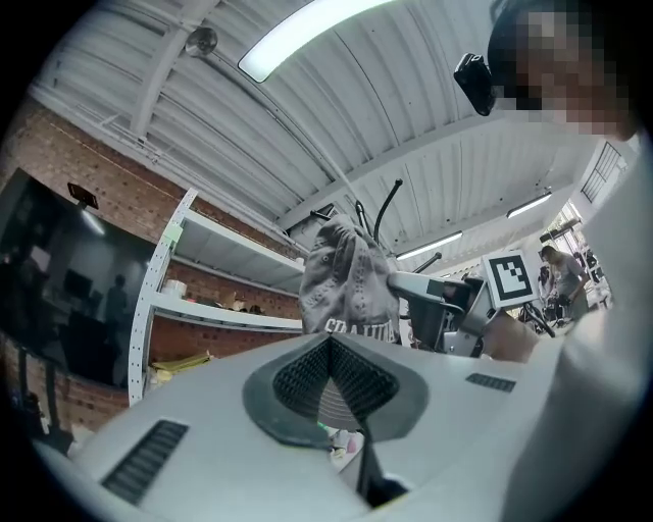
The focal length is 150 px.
Q1. Of the point at (417,250) and the point at (219,183), which one is farther from the camera?
A1. the point at (417,250)

Q2. How much farther from the viewer is the point at (305,250) than the point at (255,239)? Roughly is fine.
A2. about 0.5 m

Q3. What depth does the camera see the point at (360,170) at? Roughly is fine.
A3. about 1.5 m

Q4. If I'm looking through this camera, how far away is the point at (193,323)? Roughly is fine.
A4. about 0.9 m

Q5. Distance of the point at (272,309) from the lens? Roughly is fine.
A5. about 1.6 m

Q6. Estimate, in the real 3D scene, the distance from the point at (219,183) to the point at (255,239). Roughly is fine.
A6. about 0.8 m

